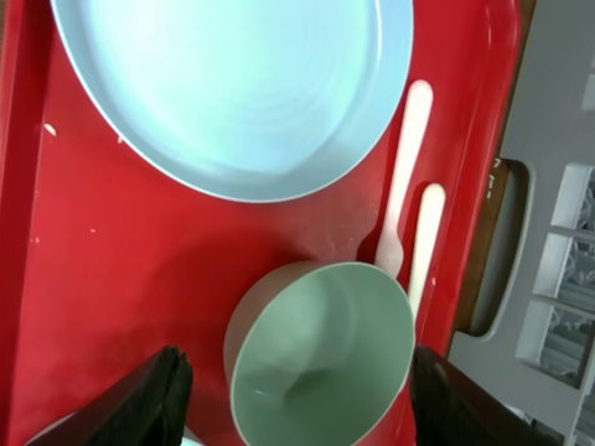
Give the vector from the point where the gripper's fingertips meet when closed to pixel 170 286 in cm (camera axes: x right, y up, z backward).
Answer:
(-6.8, 0.0, -12.0)

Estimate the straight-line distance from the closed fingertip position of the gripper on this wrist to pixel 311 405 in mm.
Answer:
179

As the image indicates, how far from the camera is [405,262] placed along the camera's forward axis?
29.2 centimetres

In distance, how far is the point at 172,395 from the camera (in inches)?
3.31

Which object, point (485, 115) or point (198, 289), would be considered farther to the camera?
point (485, 115)

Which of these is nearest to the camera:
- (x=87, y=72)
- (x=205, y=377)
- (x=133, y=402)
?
(x=133, y=402)

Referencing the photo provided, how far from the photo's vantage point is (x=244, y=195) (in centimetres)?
20.8

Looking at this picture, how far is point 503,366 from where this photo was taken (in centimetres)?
31.0

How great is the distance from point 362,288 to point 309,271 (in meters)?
0.047

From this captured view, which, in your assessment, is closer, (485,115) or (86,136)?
(86,136)

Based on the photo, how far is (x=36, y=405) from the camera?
0.639 ft

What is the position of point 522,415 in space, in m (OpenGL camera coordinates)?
(0.169, -0.145, -0.298)

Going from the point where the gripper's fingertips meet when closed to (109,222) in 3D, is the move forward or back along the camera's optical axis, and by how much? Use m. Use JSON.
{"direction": "forward", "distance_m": 0.100}

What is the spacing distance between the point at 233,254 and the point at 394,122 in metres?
0.135

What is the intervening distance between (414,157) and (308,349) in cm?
14.7

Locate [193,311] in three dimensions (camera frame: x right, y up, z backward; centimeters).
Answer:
(-5.8, -4.9, -22.4)

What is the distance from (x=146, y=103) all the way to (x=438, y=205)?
0.204 meters

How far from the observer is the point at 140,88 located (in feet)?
0.617

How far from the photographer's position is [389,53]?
23.8 centimetres

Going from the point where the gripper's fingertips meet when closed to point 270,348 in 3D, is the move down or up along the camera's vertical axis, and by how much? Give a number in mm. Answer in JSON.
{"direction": "down", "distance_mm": 44}

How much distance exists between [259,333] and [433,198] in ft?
0.501

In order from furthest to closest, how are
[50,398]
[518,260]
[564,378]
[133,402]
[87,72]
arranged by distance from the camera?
[518,260] → [564,378] → [50,398] → [87,72] → [133,402]

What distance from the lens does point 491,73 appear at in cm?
29.4

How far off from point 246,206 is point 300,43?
9.5cm

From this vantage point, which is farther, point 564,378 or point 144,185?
point 564,378

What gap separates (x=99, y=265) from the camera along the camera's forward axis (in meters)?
0.197

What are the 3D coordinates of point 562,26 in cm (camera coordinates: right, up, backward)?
(19.5, 14.5, -29.2)
